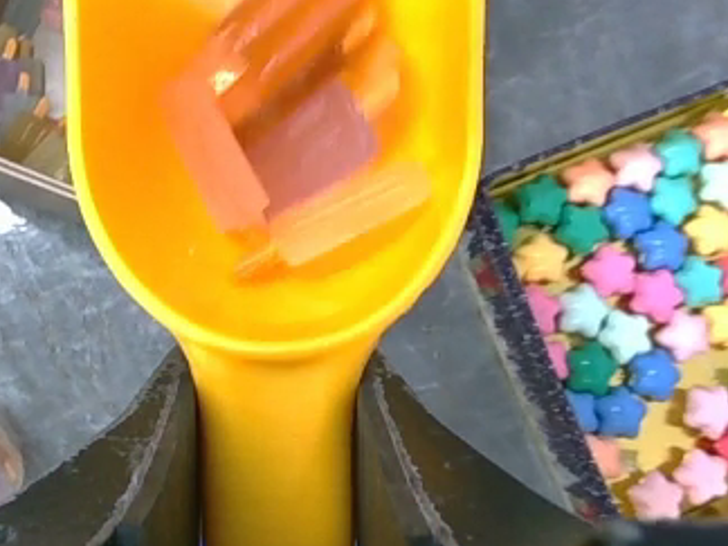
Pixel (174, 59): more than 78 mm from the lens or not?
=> yes
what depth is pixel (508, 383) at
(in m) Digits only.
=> 0.405
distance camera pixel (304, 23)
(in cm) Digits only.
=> 14.0
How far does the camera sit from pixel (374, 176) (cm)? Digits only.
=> 13.9
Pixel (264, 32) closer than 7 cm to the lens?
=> no
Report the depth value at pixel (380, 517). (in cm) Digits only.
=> 9.6
